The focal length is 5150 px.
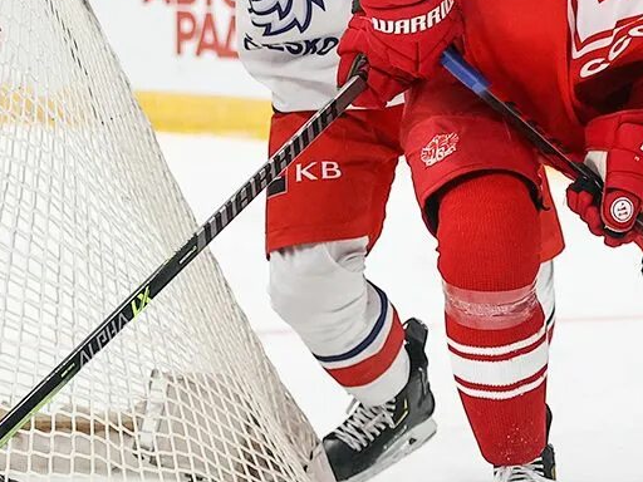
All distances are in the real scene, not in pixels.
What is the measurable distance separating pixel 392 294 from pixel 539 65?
390cm

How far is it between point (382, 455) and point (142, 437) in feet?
3.36

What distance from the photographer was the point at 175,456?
6.72 m

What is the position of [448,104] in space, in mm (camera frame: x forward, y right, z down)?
(6801, 168, -180)

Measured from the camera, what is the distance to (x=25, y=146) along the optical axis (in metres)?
6.90

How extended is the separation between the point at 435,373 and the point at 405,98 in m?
2.64

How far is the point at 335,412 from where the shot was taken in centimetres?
882

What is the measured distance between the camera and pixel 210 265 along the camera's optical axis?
7200 millimetres

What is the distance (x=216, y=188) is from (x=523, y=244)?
21.3 ft

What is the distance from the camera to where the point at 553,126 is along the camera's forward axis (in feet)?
22.8

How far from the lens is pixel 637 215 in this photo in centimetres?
645

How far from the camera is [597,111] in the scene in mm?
6963

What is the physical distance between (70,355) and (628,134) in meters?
0.75

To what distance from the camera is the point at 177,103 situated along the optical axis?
48.5 ft

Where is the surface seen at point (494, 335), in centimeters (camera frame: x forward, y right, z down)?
(651, 22, 12)

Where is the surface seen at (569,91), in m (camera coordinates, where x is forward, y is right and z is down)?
(6.81, 0.33, -0.20)

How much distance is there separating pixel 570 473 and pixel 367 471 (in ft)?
1.17

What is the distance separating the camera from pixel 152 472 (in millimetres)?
6875
